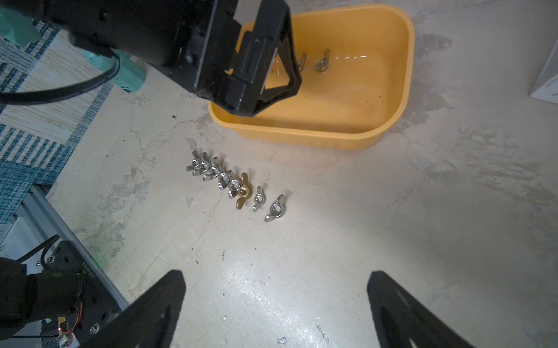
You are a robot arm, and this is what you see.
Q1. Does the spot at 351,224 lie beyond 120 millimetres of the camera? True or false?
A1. true

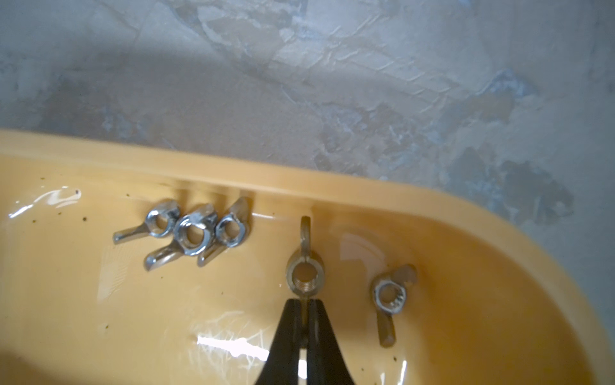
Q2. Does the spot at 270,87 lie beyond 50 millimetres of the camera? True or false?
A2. true

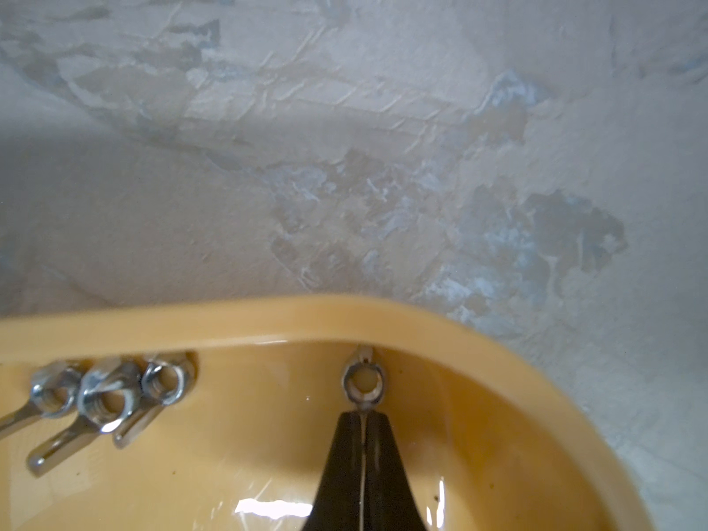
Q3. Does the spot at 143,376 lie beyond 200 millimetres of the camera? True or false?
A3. false

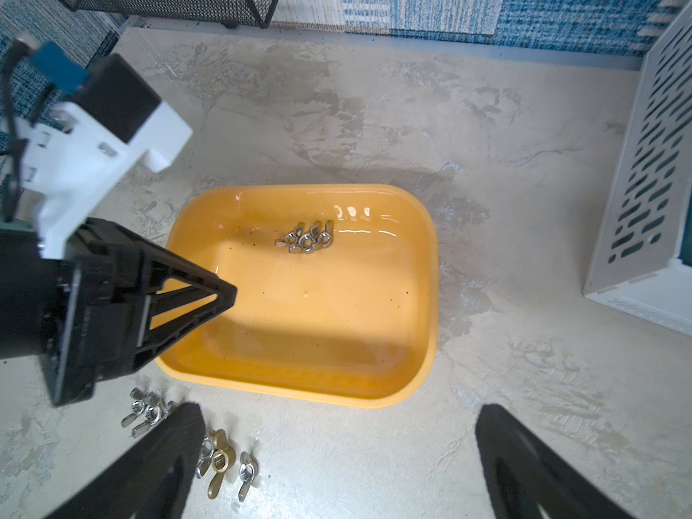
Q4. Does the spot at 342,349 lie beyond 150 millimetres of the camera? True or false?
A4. true

